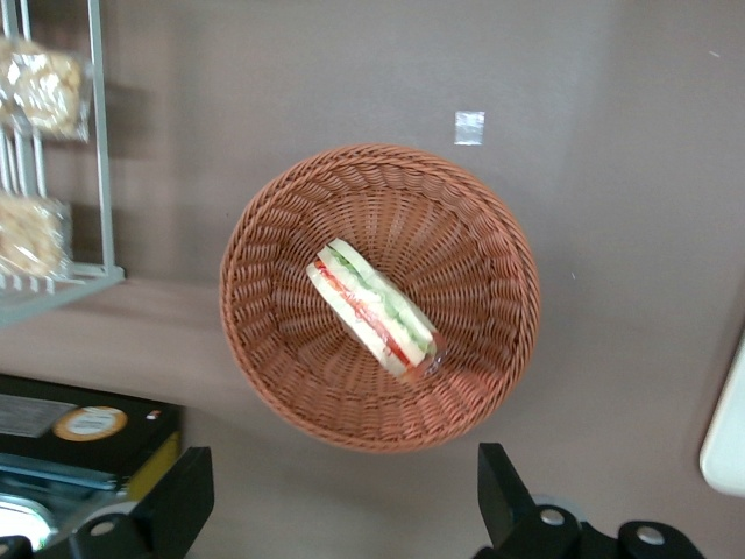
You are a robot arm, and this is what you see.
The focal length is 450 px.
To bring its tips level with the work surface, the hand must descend 30.5 centimeters.
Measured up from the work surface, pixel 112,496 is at 12.7 centimeters.
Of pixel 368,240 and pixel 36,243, pixel 36,243 is higher.
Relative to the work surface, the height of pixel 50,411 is 6.1 centimeters.
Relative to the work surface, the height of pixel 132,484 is 10.8 centimeters.
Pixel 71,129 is 8.4 centimeters above the work surface.
